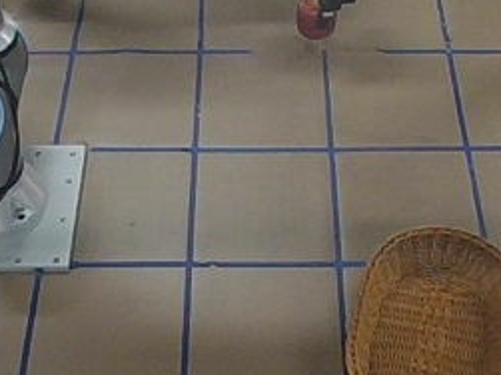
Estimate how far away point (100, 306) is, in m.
1.15
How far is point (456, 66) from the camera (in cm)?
140.3
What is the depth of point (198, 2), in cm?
150.0
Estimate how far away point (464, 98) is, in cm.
135.5
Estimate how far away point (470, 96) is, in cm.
135.8
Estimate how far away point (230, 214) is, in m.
1.23
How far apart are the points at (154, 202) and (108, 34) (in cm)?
42.7
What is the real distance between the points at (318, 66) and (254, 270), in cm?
47.0
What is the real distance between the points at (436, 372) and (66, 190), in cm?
67.2
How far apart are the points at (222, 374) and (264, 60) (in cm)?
65.6
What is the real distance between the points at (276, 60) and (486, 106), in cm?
40.0
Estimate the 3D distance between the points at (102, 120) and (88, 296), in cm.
36.4
